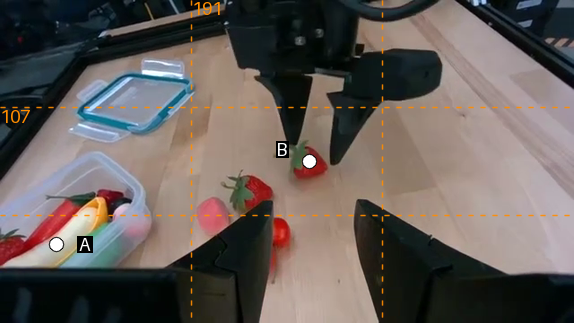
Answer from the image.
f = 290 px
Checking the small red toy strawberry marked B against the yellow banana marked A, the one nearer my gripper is the small red toy strawberry.
